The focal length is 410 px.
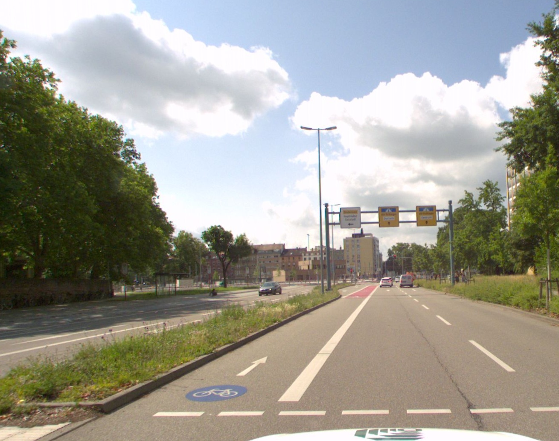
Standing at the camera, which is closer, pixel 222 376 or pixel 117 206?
pixel 222 376

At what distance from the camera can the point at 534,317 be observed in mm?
11814

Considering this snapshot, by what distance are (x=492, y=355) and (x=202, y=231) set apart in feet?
229

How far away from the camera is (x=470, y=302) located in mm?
20192

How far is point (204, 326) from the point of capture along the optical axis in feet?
34.7

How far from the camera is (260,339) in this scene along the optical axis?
9981mm

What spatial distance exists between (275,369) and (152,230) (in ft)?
137

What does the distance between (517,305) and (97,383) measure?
14525 millimetres

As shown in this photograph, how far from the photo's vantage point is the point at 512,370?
18.2ft

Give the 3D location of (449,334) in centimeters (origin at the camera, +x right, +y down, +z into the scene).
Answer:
(416, 275, 935)

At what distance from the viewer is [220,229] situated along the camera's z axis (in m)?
75.4

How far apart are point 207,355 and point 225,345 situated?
2.97ft

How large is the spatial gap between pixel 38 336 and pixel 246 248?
61972mm

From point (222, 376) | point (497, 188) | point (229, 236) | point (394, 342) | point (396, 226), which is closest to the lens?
point (222, 376)

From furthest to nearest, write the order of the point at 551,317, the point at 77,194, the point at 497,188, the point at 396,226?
the point at 497,188
the point at 396,226
the point at 77,194
the point at 551,317

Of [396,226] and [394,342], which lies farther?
[396,226]

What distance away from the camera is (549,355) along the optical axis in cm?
628

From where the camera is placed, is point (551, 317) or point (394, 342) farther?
point (551, 317)

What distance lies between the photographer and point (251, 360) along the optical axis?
7.57m

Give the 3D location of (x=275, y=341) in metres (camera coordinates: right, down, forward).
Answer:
(-0.04, 2.74, 9.49)

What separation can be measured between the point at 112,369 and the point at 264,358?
2.35 metres

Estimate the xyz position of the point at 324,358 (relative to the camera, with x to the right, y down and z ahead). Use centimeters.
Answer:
(82, 244, 721)

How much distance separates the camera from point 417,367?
6.03 m
